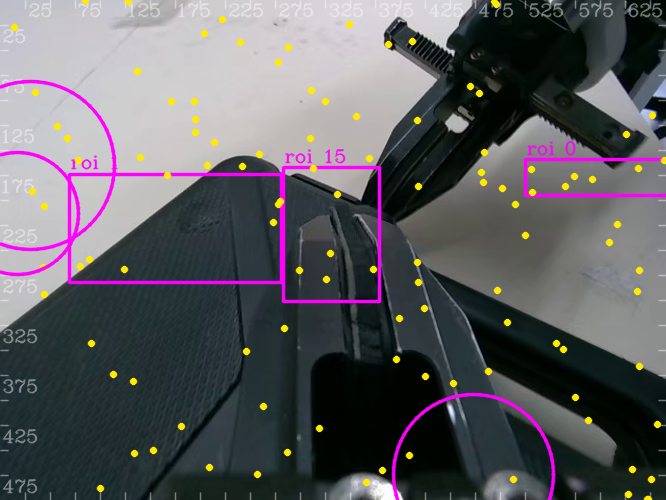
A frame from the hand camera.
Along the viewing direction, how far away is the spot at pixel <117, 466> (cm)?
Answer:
Approximately 10.2 cm.
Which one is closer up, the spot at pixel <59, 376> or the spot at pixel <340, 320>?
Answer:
The spot at pixel <340, 320>.
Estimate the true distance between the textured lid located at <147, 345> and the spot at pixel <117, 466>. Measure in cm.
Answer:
Approximately 3.2 cm.
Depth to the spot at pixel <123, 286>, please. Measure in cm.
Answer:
Approximately 13.4 cm.
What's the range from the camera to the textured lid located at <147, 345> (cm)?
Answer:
Approximately 12.1 cm.
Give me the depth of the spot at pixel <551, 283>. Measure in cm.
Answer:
Approximately 16.9 cm.
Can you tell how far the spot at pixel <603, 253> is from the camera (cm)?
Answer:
Approximately 18.0 cm.
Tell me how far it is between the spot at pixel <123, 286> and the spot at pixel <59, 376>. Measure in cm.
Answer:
Approximately 3.1 cm.
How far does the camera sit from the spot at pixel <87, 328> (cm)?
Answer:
Approximately 12.7 cm.
